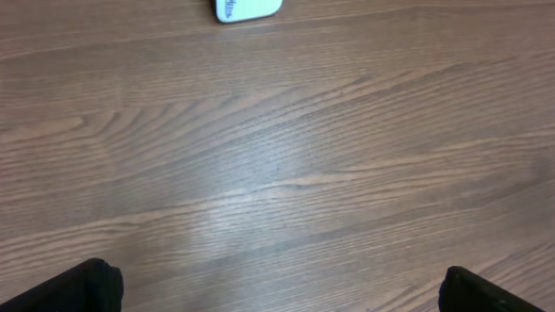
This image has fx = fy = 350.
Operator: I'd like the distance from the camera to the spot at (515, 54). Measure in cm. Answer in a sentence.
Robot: The camera sees the spot at (515, 54) at a depth of 55.2 cm.
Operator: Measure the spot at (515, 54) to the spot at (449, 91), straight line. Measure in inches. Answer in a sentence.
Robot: Measured in 3D, the distance from the spot at (515, 54) to the spot at (449, 91) is 5.9 in.
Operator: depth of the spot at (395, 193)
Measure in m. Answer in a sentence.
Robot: The z-distance from the camera to the spot at (395, 193) is 0.459 m.
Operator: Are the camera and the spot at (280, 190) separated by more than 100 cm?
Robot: no
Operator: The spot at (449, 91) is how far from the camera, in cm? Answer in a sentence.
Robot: From the lens, the spot at (449, 91) is about 51.1 cm away.
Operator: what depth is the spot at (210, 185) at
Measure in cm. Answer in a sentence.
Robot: The spot at (210, 185) lies at roughly 41.2 cm from the camera.
